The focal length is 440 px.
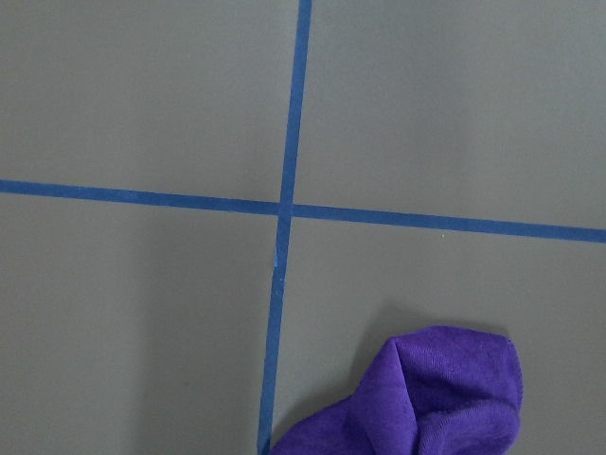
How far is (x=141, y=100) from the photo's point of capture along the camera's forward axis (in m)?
0.341

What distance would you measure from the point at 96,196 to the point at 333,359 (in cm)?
22.2

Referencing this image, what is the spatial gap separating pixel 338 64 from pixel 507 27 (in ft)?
0.437

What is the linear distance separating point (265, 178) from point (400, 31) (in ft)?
0.506

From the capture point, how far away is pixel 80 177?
1.116 ft

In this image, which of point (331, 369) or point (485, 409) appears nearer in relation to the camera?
point (485, 409)

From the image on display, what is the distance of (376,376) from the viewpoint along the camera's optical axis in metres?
0.291

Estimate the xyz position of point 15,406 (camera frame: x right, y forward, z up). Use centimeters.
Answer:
(-22.2, 33.6, -13.9)

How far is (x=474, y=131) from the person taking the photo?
13.19 inches

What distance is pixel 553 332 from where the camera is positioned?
331 millimetres

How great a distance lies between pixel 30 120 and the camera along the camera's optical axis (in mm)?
342

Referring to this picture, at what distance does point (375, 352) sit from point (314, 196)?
12.7 centimetres

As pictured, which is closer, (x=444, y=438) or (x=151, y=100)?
(x=444, y=438)

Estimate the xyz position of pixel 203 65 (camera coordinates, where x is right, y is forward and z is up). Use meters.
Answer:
(-0.079, 0.341, 0.125)

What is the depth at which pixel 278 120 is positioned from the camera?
33.8 cm

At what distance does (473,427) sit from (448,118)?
8.64 inches

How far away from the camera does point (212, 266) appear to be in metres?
0.336

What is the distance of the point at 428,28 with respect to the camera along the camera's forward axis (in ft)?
1.110

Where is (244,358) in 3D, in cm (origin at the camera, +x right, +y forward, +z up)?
(-4.5, 33.4, -10.1)

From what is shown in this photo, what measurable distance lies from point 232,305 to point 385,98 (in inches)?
7.80
